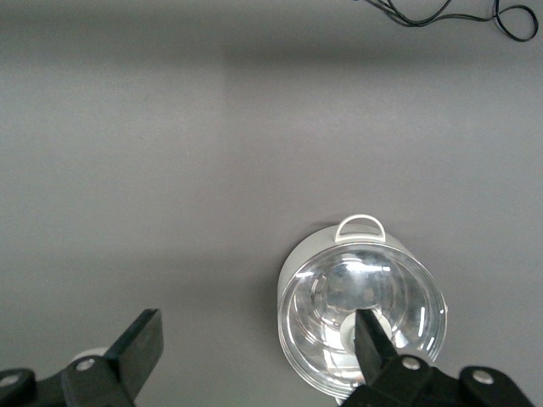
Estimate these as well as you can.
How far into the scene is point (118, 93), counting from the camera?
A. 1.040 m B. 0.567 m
B. 0.567 m
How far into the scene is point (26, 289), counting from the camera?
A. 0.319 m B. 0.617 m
B. 0.617 m
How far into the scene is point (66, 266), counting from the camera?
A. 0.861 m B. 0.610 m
B. 0.610 m
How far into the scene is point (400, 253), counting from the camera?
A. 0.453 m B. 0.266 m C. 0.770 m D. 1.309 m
A. 0.453 m
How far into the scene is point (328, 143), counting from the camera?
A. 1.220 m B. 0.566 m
B. 0.566 m
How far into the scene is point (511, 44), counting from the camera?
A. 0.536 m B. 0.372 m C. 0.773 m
A. 0.536 m
